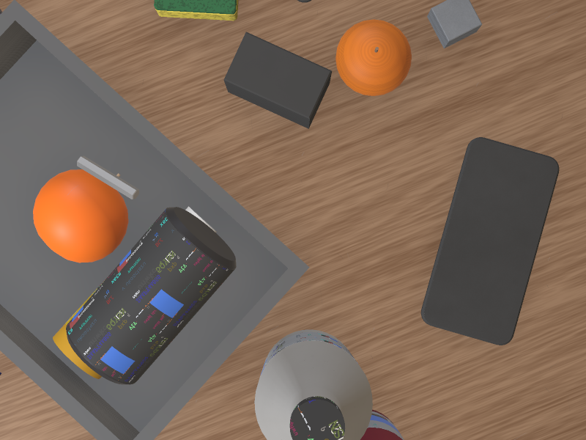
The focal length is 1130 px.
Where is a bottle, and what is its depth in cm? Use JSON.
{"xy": [312, 390], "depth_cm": 65.8}
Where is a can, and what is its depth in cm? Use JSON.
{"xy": [150, 296], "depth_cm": 78.9}
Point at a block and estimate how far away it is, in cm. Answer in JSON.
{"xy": [453, 20], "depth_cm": 89.5}
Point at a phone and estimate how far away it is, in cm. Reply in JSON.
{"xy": [490, 240], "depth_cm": 90.9}
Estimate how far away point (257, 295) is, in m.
0.912
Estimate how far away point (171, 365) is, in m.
0.909
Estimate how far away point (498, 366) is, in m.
0.912
